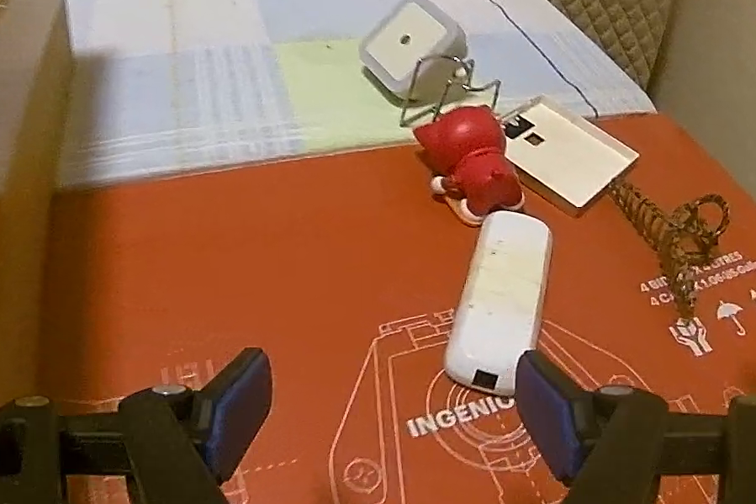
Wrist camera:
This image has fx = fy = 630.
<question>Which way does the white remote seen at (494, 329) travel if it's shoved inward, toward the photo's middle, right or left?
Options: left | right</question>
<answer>left</answer>
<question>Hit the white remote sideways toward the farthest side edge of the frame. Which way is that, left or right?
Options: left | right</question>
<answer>left</answer>
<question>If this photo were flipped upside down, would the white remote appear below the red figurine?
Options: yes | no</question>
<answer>no</answer>
